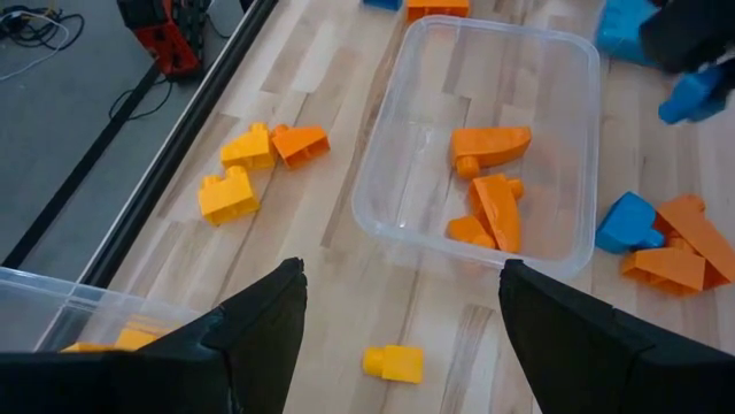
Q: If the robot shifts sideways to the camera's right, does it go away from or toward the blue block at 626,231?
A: Toward.
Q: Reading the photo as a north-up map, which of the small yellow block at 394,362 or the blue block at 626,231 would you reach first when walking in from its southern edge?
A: The small yellow block.
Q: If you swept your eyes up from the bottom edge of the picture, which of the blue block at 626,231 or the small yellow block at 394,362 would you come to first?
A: The small yellow block.
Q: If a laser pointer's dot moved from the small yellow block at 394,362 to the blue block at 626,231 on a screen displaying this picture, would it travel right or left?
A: Right.
